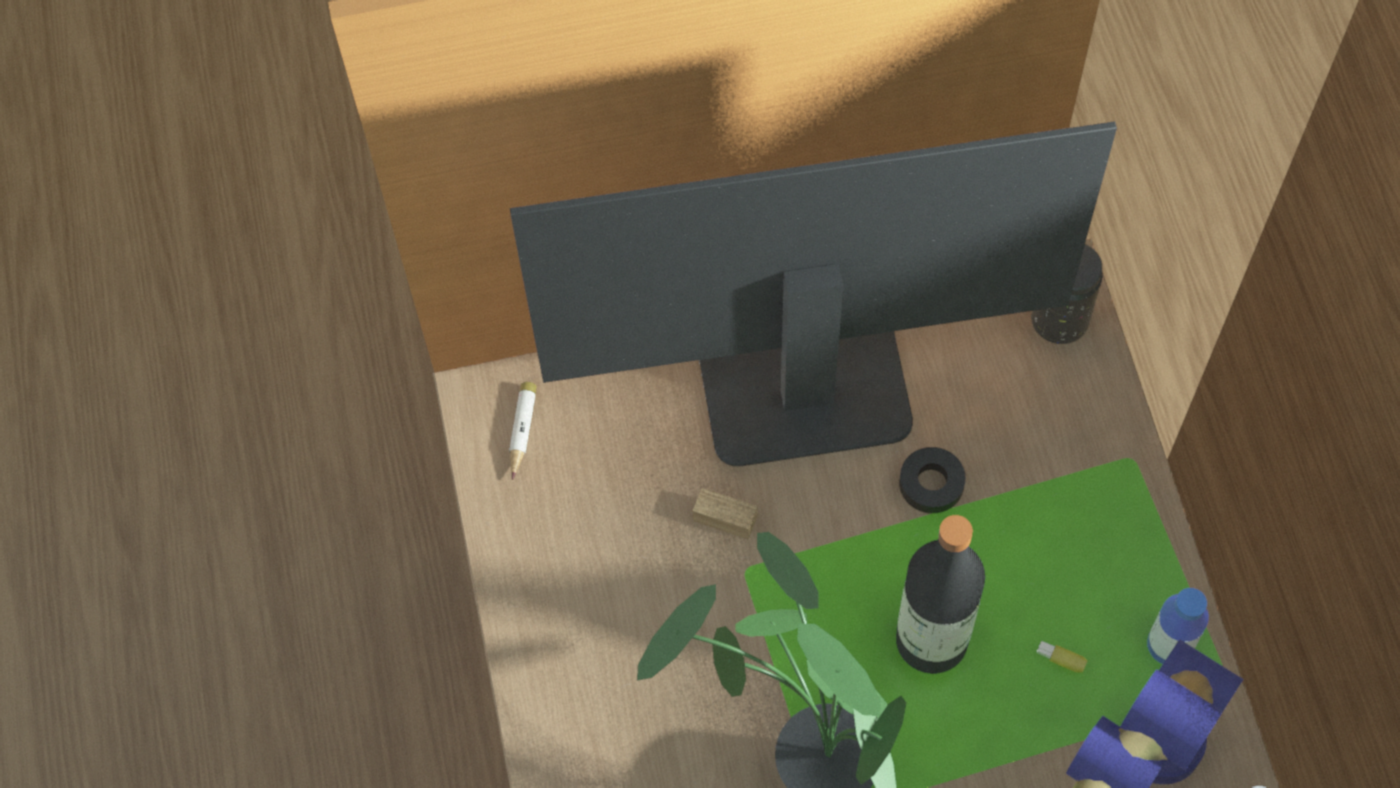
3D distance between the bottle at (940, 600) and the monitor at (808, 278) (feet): 1.1
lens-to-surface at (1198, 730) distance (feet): 6.4
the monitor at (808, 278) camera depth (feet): 7.2
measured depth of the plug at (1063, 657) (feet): 7.5
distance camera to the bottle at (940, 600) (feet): 6.9
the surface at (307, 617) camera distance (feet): 10.8
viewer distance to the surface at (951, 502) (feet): 7.7
